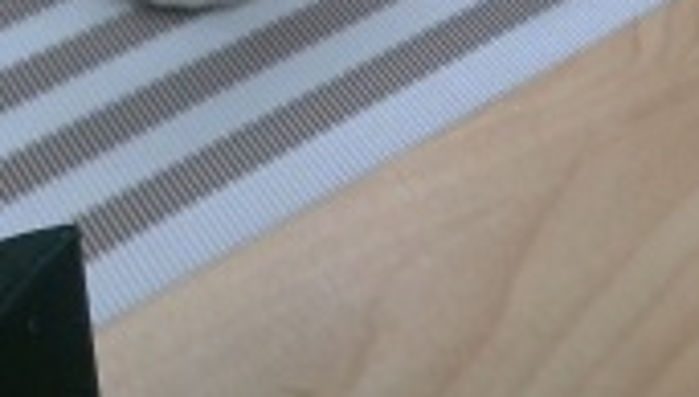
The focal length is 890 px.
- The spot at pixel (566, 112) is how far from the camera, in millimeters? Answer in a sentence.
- Along the camera's viewing axis, the spot at pixel (566, 112) is 213 millimeters out.
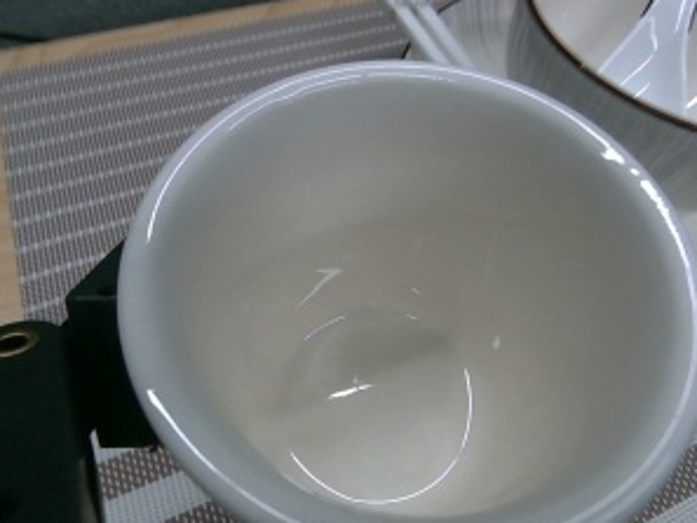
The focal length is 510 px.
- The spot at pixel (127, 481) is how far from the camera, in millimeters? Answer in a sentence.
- Along the camera's viewing axis, the spot at pixel (127, 481) is 150 millimeters out.
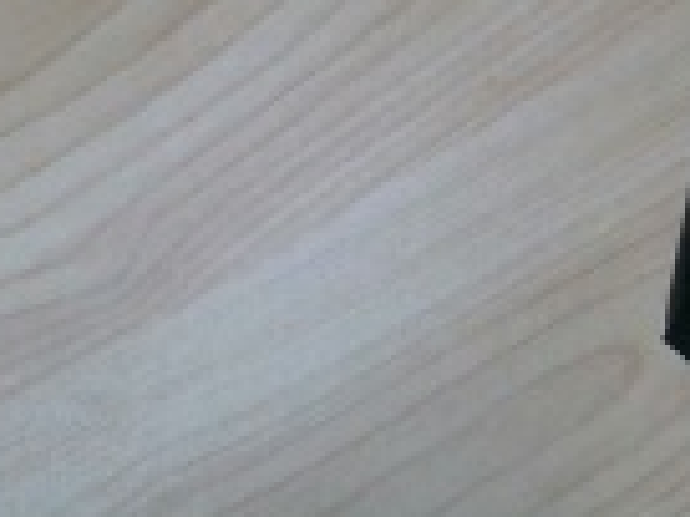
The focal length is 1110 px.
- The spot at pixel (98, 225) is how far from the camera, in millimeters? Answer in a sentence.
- Along the camera's viewing axis, the spot at pixel (98, 225) is 182 millimeters out.
